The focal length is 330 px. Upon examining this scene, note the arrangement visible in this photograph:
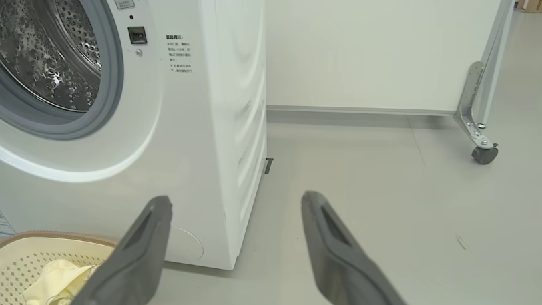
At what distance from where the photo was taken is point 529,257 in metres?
0.708

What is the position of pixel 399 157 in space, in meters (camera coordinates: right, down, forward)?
(0.374, 0.016, 1.018)

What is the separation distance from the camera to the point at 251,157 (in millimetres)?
726

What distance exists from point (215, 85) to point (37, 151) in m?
0.378

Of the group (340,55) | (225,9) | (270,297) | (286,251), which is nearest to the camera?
(225,9)

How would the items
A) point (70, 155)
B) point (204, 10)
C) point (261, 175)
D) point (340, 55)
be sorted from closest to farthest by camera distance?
point (204, 10)
point (70, 155)
point (261, 175)
point (340, 55)

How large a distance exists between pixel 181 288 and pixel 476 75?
1000mm

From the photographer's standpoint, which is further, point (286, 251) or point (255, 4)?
point (286, 251)

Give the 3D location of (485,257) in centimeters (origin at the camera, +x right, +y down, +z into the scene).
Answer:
(43.4, 21.5, 70.7)

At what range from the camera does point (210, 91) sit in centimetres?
43.0

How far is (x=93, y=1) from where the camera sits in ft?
1.295

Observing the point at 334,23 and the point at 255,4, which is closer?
the point at 255,4

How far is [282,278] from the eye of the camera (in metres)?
0.660

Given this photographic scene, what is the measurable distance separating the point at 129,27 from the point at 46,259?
473 millimetres

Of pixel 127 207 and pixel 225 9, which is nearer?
pixel 225 9

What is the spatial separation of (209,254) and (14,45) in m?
0.532

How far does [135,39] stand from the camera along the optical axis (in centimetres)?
41.9

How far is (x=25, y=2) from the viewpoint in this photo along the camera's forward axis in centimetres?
59.3

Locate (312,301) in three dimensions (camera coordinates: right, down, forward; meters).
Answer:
(0.075, 0.276, 0.616)

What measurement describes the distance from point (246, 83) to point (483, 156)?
2.416 ft

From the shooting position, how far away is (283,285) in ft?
2.121

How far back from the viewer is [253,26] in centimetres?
62.4

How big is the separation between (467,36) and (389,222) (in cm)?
58.6
